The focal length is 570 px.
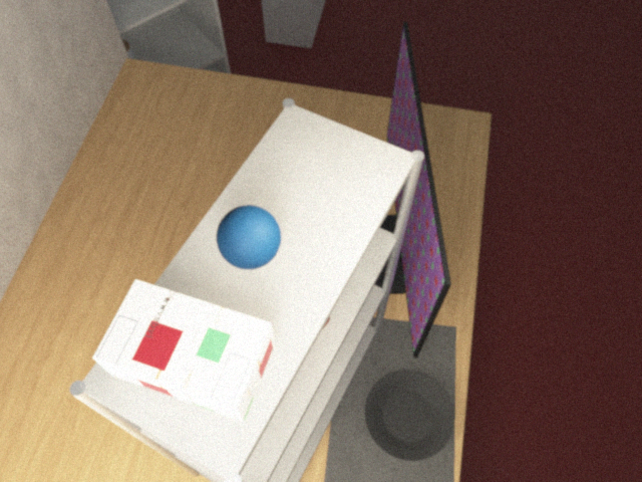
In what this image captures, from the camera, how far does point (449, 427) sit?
1.207 m

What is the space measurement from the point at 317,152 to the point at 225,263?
19.7 centimetres

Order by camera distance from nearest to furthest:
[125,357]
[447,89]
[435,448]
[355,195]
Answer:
[125,357] → [355,195] → [435,448] → [447,89]

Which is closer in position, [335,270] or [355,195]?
[335,270]

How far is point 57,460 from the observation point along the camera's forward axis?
119.8 centimetres

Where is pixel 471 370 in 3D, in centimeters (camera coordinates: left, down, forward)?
(-56.3, 48.0, 214.7)

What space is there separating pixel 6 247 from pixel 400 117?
0.971 meters

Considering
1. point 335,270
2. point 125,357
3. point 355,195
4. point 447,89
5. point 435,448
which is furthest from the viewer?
point 447,89

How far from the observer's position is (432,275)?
984mm

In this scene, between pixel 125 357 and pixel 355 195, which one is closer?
pixel 125 357

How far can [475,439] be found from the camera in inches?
79.76

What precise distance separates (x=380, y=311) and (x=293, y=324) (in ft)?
1.933

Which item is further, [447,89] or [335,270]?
[447,89]

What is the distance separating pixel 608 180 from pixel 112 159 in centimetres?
209.6

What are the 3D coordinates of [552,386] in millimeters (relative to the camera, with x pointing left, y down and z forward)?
(-849, 532, 2117)

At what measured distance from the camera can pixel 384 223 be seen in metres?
1.464

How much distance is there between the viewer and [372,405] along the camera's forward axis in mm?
1234

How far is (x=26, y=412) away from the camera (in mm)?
1246

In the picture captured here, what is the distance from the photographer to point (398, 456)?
1177 mm

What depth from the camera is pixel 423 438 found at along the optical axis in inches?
47.71

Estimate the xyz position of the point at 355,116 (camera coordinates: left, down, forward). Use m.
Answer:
(-0.099, -0.356, 1.649)

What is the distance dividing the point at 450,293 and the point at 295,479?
0.553 m

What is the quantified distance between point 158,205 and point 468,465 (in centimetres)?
136.1
